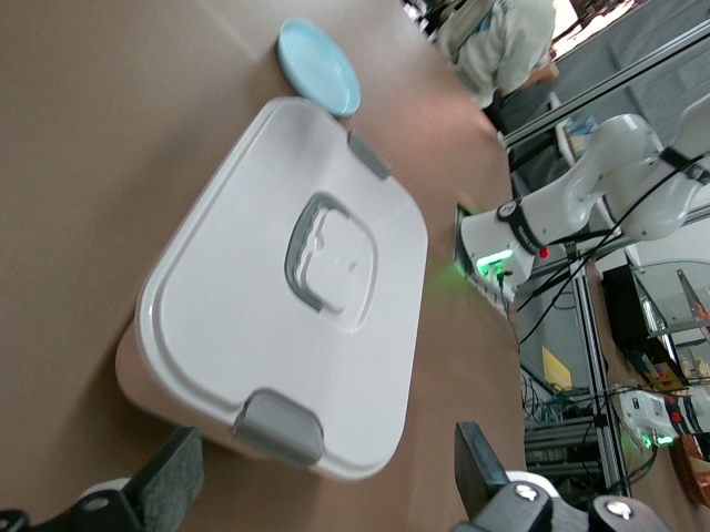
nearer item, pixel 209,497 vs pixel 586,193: pixel 209,497
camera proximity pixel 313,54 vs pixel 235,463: pixel 235,463
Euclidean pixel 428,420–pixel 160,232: 0.466 meters
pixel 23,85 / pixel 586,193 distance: 0.891 meters
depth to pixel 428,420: 0.658 meters
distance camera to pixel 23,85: 0.396 meters
